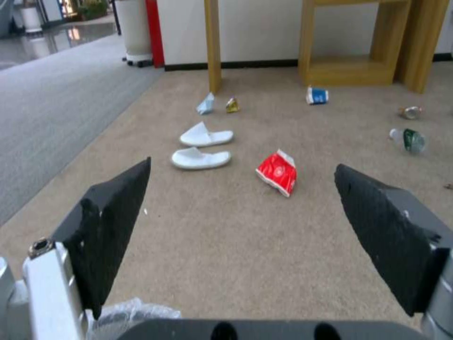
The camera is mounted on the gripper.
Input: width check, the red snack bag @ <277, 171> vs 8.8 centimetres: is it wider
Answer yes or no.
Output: yes
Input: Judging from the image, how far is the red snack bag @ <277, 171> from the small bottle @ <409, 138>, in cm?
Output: 56.1
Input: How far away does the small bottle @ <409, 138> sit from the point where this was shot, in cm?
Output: 91.6
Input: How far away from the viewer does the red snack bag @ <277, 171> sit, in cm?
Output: 83.2
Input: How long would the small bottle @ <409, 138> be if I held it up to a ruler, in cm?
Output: 16.2
